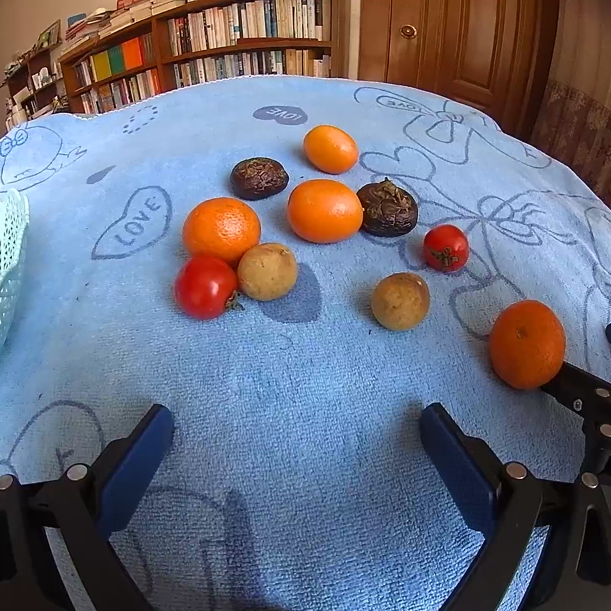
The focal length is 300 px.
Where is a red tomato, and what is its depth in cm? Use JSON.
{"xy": [205, 283], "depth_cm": 12.3}
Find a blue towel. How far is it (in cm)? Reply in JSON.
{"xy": [298, 494], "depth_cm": 9.4}
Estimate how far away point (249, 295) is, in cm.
13.7
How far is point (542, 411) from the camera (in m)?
0.106
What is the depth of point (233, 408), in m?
0.114
